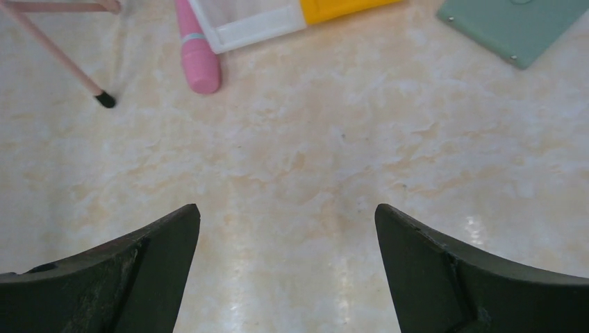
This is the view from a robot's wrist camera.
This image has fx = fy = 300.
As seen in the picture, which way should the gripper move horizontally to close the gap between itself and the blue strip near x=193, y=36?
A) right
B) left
B
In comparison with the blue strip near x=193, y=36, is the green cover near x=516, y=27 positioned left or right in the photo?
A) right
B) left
A
